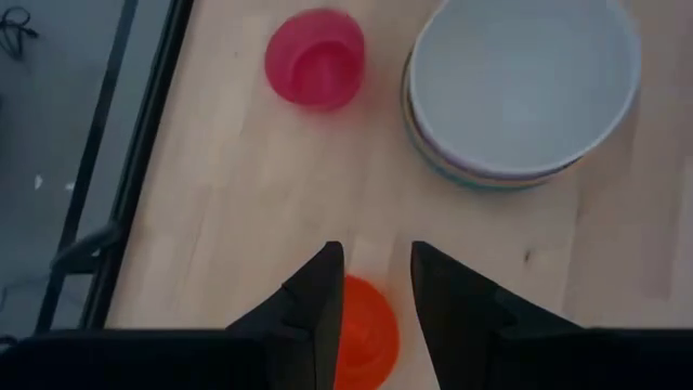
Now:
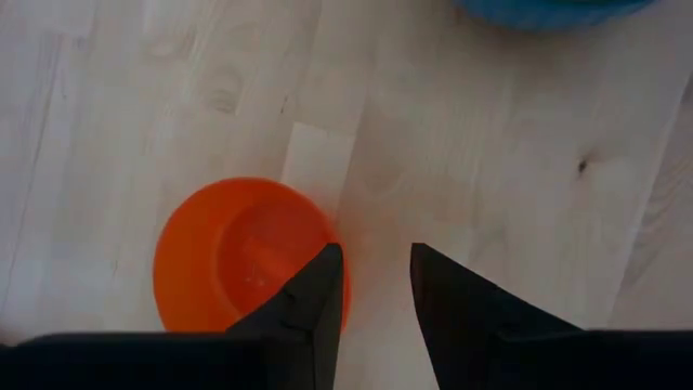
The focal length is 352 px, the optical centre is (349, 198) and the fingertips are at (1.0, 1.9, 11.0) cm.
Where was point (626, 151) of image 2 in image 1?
[549, 247]
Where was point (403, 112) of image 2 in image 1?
[418, 230]
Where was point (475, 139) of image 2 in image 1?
[461, 243]
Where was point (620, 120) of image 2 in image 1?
[543, 230]
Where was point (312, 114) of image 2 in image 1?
[365, 231]
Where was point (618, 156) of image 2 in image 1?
[546, 251]
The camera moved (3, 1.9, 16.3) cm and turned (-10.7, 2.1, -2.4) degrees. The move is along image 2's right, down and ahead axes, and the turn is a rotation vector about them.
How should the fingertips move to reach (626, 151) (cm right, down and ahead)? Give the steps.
Match in image 1: (549, 247)
Lens distortion: small
Corrected for the turn = (549, 247) rotated by (10.7, -2.1, 2.4) degrees = (530, 188)
Disparity in x = 530 - 626 = -96 px
Pixels from centre = 530 - 349 = 181 px
Depth = (focal length · move right - pixels from centre · move ahead) / disparity = (352 · 3 - 181 · 16.3) / (-96) = (1056 - 2950.3) / (-96) = -1894.3 / (-96) = 19.7 cm
Right of the camera ≈ 15.8 cm
Down from the camera ≈ -2.7 cm
From the fingertips = (right, down, depth) - fingertips = (15.8, -2.7, 19.7) - (1.0, 1.9, 11.0) = (14.8, -4.6, 8.7) cm
Is that point where the fingertips would close? no
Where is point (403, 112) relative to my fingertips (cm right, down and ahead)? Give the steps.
Match in image 1: (418, 230)
Lens distortion: small
Corrected for the turn = (418, 230) rotated by (10.7, -2.1, 2.4) degrees = (405, 167)
Disparity in y = 167 - 112 = 55 px
Pixels from centre = 167 - 198 = -31 px
Depth = (focal length · move down - pixels from centre · move ahead) / disparity = (352 · 1.9 - (-31) · 16.3) / 55 = (668.8 - (-505.3)) / 55 = 1174.1 / 55 = 21.3 cm
Right of the camera = (x - centre x) · depth / focal length = (403 - 349) · 21.3 / 352 = 3.3 cm
Down from the camera = (y - centre y) · depth / focal length = (112 - 198) · 21.3 / 352 = -5.2 cm
From the fingertips = (right, down, depth) - fingertips = (3.3, -5.2, 21.3) - (1.0, 1.9, 11.0) = (2.3, -7.1, 10.3) cm
Is that point where the fingertips would close? no
